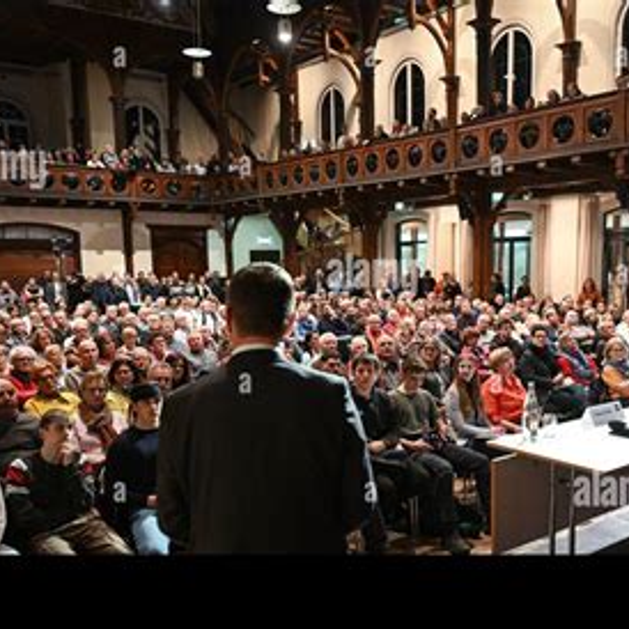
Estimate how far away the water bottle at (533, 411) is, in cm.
355.5
